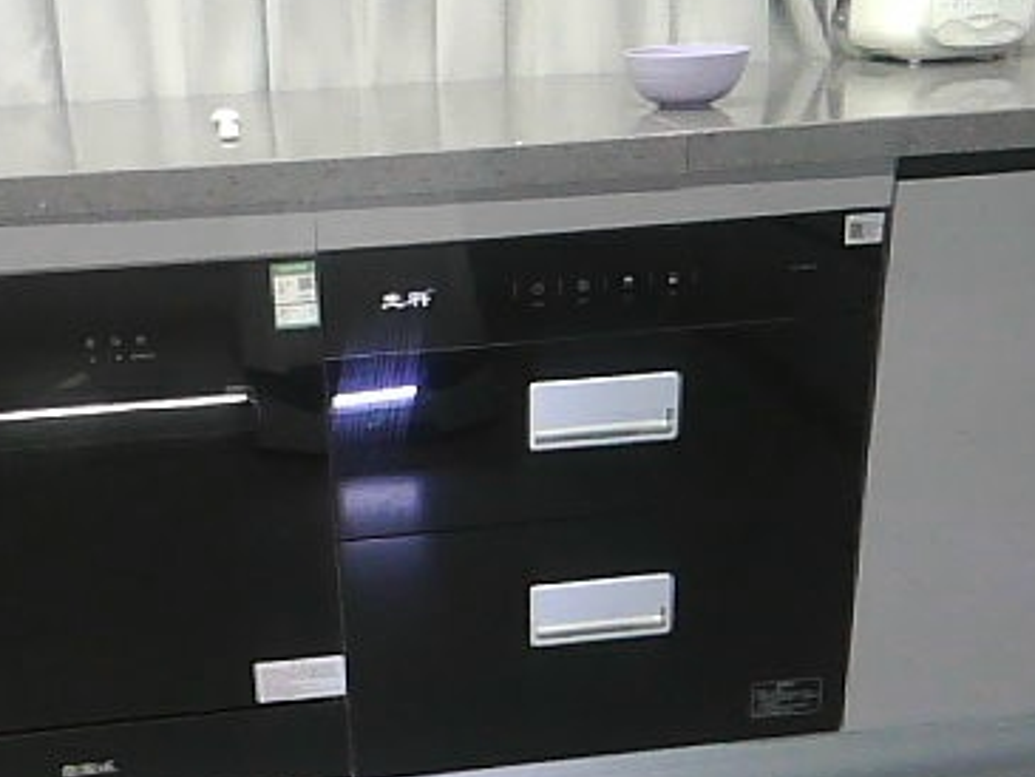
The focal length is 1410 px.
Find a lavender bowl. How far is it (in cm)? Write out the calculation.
Location: (687, 69)
Endpoints: (634, 79), (741, 75)
Apparent size = √((741 − 634)² + (79 − 75)²) = 107 px
Real size ≈ 11.2 cm
Depth = focal length × real size / apparent size = 1410 × 11.2 / 107 = 147.6 cm
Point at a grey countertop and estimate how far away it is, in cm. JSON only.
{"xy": [378, 157], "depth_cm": 134.1}
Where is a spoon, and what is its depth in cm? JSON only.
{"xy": [225, 123], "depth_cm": 154.3}
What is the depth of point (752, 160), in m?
1.382
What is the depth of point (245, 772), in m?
1.617
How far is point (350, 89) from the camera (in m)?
1.867
